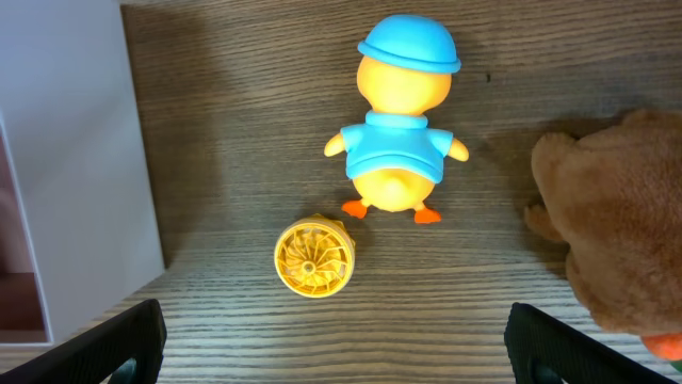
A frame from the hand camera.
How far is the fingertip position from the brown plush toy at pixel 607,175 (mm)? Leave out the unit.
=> 138
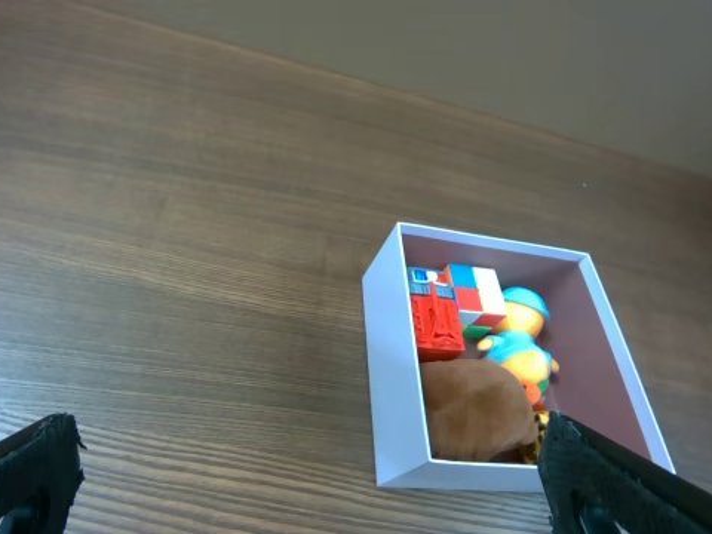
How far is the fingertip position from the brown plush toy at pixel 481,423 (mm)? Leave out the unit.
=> 270
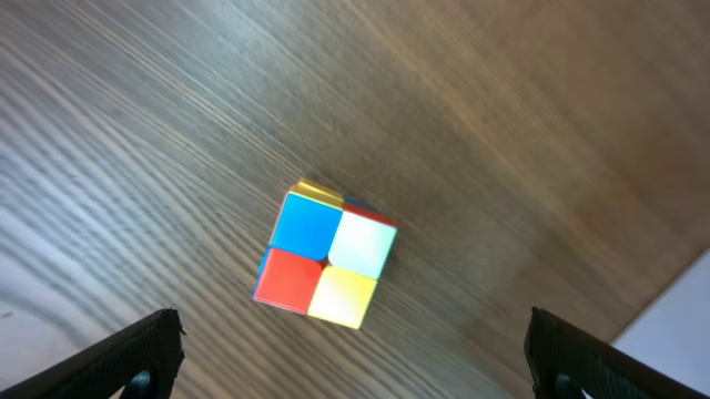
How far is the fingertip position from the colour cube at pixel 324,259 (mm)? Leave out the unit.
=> 63
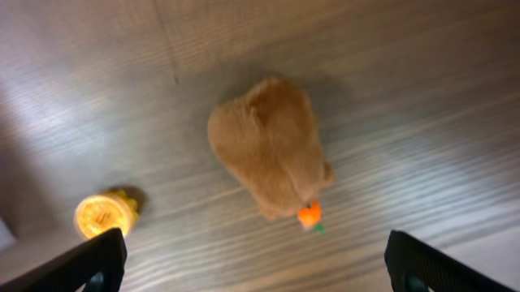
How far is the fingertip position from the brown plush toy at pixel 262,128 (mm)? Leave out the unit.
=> 99
